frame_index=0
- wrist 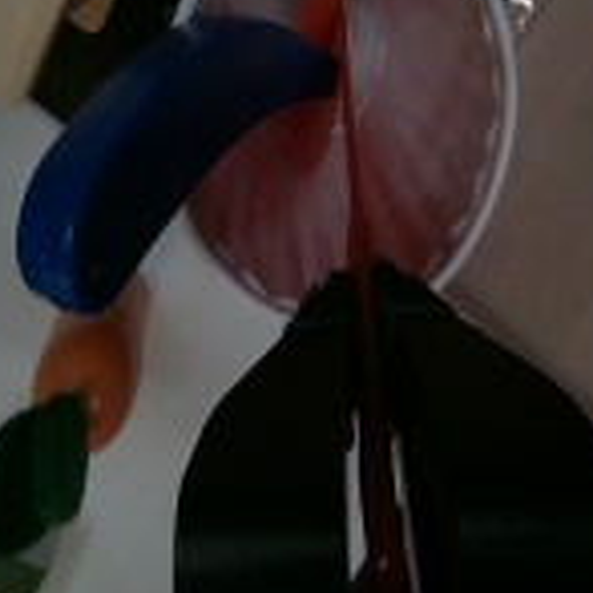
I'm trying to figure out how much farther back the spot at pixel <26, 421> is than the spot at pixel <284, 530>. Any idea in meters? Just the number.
0.126
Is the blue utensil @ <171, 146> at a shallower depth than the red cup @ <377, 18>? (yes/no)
yes
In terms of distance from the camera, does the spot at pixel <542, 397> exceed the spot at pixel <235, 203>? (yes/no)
no
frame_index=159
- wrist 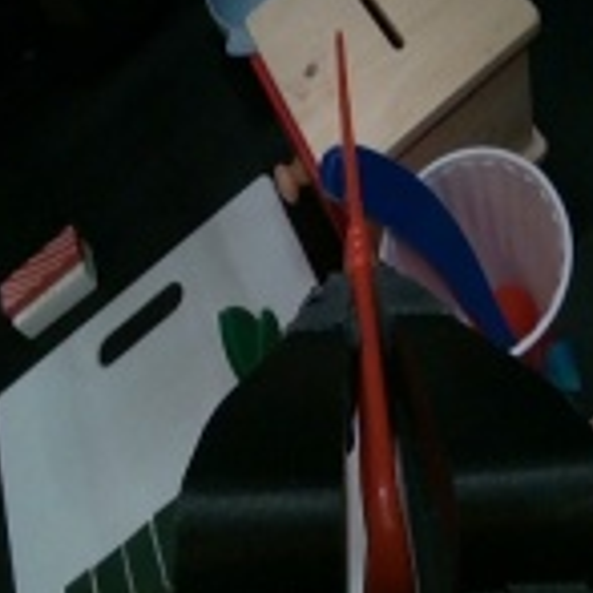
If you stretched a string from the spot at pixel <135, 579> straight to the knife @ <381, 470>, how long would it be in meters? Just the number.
0.352
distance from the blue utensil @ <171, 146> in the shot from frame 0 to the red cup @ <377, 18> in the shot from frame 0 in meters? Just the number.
0.122
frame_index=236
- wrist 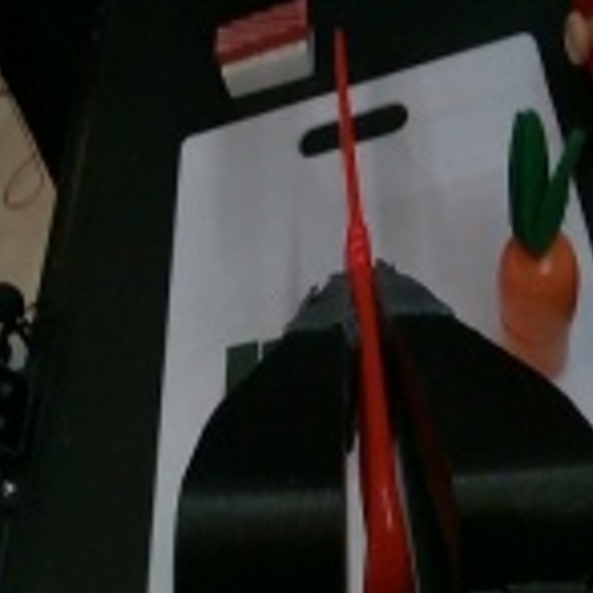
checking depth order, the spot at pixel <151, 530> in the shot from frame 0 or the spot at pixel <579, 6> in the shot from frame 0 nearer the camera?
spot at pixel <579, 6> in the shot from frame 0
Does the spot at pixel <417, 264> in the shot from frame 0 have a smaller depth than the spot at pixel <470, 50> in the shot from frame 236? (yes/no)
yes
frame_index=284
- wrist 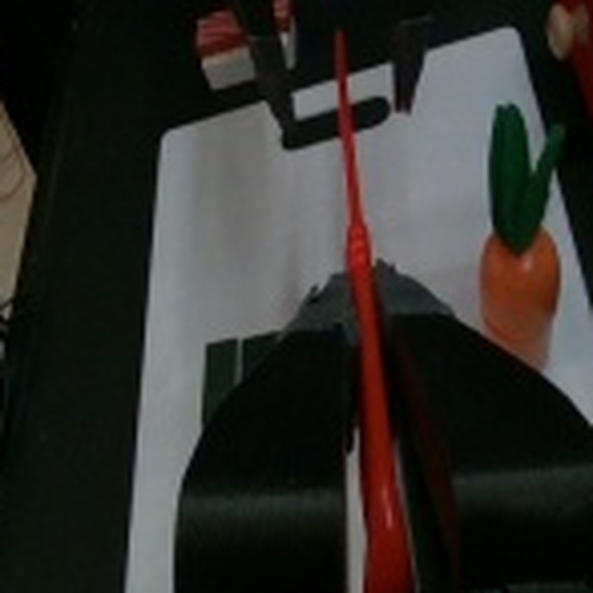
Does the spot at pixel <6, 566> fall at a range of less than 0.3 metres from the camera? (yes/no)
no
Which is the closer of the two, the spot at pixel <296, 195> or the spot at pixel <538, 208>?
spot at pixel <538, 208>
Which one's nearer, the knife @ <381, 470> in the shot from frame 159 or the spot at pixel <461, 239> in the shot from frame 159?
knife @ <381, 470> in the shot from frame 159
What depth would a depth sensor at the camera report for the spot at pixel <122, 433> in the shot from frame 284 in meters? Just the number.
0.403
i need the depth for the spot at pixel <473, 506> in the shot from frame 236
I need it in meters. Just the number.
0.074
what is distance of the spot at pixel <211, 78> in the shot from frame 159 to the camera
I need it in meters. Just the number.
0.598
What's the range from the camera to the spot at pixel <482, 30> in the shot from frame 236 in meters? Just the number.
0.451
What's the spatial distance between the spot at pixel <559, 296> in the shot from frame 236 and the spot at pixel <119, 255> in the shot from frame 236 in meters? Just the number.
0.316
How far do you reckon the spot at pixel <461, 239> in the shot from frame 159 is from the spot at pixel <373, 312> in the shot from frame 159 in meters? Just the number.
0.245
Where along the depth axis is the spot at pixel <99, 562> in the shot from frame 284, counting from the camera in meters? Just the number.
0.375
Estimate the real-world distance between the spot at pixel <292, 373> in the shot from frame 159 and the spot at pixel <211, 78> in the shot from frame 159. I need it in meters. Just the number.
0.533
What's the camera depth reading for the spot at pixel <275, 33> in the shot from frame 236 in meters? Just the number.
0.473
